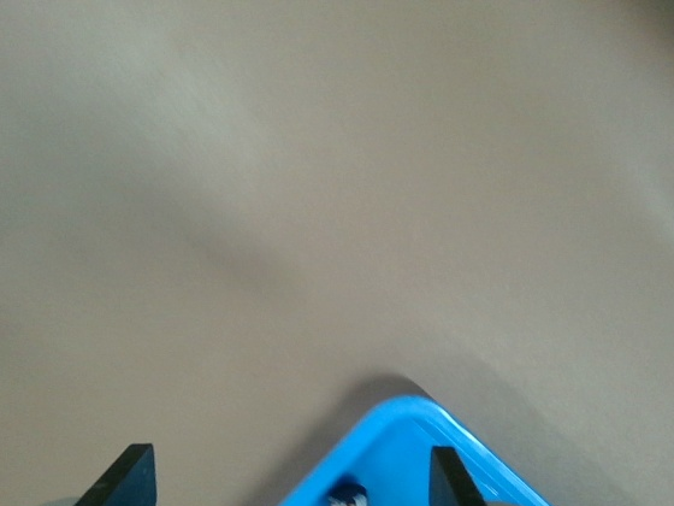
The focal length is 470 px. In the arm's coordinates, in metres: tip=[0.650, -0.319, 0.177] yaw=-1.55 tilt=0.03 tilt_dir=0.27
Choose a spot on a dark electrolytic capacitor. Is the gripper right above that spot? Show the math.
Dark electrolytic capacitor: at (348, 500)
Spot straight below the gripper: (309, 365)
Offset right in the image: about 0.026 m
Offset up in the image: about -0.091 m
Image right, in the arm's axes = (cos(yaw), sin(yaw)) = (cos(-1.55), sin(-1.55)) = (0.021, -1.000)
Image up, in the arm's axes = (-sin(yaw), cos(yaw)) = (1.000, 0.021)
Move = offset right * image right + offset up * image up = 0.026 * (0.021, -1.000) + (-0.091) * (1.000, 0.021) = (-0.090, -0.028) m
New position = tip + move = (0.650, -0.319) + (-0.090, -0.028) = (0.560, -0.347) m
Distance to move = sqrt((-0.090)^2 + (-0.028)^2) = 0.094 m
Lined up (within 0.02 m)? 0.094 >= 0.02, so no
